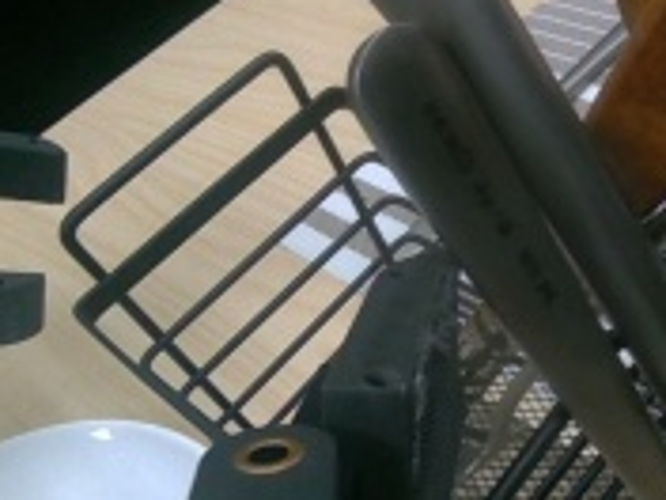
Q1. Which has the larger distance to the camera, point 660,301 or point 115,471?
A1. It's point 115,471.

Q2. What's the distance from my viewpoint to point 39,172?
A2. Estimated at 32 centimeters.

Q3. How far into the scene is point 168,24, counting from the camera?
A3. Point 168,24 sits about 110 centimeters away.

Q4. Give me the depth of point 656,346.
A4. Roughly 9 centimeters from the viewpoint.

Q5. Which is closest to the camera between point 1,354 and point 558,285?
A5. Point 558,285, by the look of it.

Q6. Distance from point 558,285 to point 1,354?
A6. approx 36 centimeters

